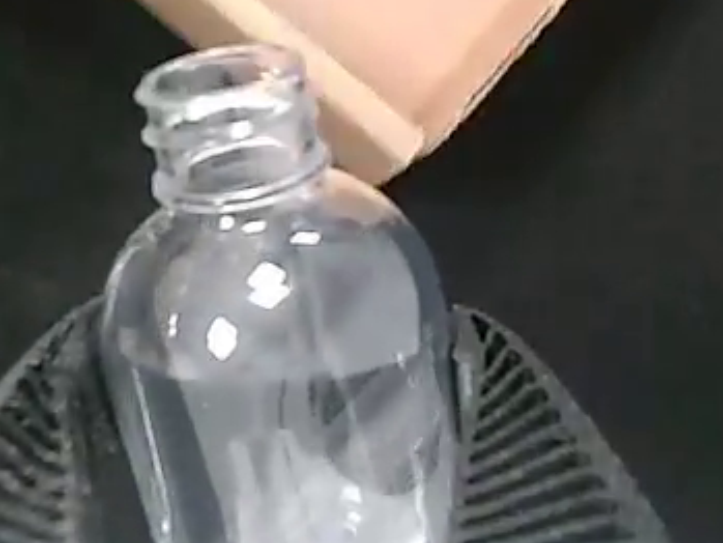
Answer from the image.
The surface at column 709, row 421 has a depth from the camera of 9 inches.
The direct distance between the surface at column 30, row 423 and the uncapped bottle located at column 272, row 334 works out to 1 inch.
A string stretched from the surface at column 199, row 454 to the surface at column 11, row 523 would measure 1 inch.
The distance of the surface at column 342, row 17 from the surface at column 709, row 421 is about 5 inches.
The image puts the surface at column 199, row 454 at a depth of 4 inches.
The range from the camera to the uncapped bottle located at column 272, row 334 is 4 inches.
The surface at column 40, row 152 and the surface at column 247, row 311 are 5 inches apart.
